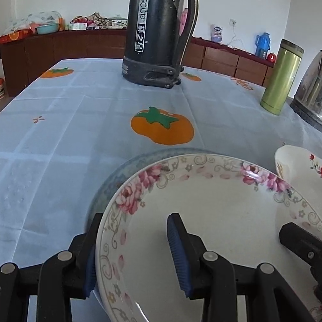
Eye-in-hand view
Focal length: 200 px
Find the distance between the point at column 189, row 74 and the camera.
about 49.4 centimetres
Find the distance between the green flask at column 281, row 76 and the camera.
about 36.1 centimetres
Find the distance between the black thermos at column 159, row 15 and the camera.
about 28.8 centimetres
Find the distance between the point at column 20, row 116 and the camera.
about 24.4 centimetres
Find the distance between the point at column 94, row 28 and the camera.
about 171.1 centimetres
